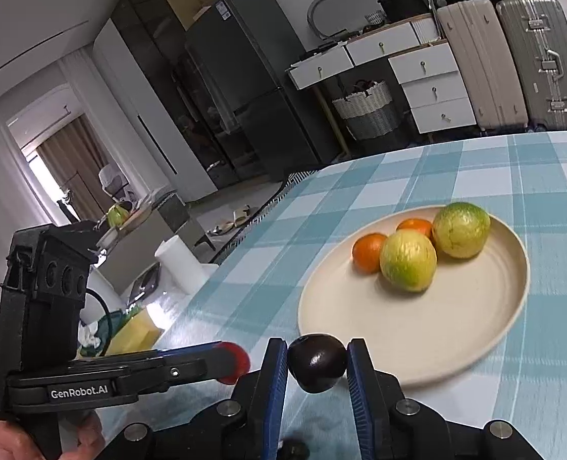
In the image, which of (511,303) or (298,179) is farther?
(298,179)

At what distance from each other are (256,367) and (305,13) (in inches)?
94.84

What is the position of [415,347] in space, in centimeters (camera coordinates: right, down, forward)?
(9.6, 8.4, 19.9)

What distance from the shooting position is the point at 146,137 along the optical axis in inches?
125.87

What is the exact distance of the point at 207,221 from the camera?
2.69 meters

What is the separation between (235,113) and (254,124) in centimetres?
18.9

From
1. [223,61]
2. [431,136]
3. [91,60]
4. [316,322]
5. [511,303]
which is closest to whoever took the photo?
[511,303]

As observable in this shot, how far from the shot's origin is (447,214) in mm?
235

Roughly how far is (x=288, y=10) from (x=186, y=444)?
2580 mm

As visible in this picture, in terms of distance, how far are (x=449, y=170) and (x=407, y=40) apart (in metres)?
1.37

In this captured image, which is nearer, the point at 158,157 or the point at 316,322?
the point at 316,322

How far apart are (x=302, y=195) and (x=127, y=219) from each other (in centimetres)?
110.0

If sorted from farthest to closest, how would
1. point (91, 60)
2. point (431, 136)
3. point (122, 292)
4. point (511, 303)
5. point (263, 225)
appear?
1. point (91, 60)
2. point (431, 136)
3. point (122, 292)
4. point (263, 225)
5. point (511, 303)

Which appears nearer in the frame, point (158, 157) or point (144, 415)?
point (144, 415)

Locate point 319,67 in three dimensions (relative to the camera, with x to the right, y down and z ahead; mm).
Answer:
(190, -984, 1670)

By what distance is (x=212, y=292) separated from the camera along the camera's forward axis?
0.45 metres

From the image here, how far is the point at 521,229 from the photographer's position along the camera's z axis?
0.23m

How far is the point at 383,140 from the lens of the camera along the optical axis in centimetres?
177.5

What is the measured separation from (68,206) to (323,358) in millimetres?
5189

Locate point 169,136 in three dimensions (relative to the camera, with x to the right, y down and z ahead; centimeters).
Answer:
(-117.9, -99.1, 297.1)

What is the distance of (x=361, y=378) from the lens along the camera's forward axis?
0.275 ft

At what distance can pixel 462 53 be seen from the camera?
3.862ft

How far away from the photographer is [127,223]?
1.27 m
